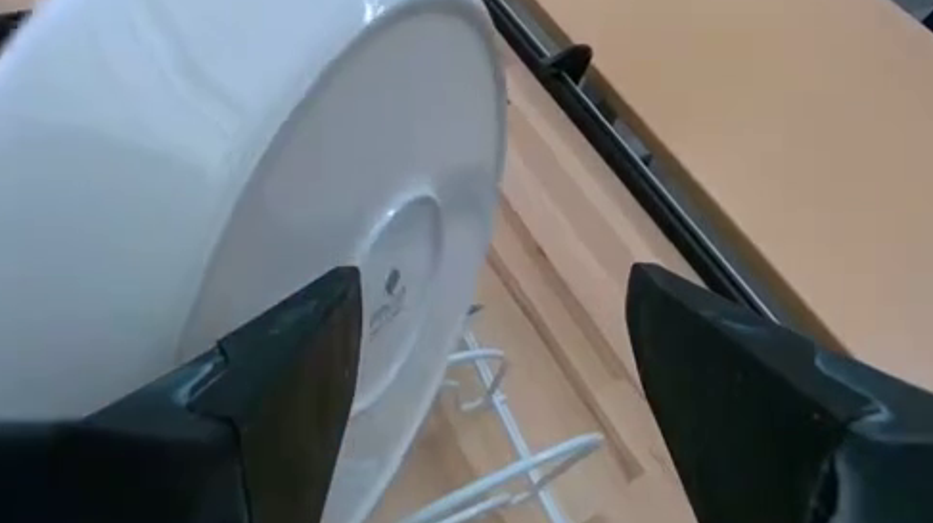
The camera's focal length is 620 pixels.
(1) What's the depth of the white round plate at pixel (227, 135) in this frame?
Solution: 10.3 cm
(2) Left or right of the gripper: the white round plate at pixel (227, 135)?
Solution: left
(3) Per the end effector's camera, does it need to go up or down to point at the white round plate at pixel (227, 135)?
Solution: up
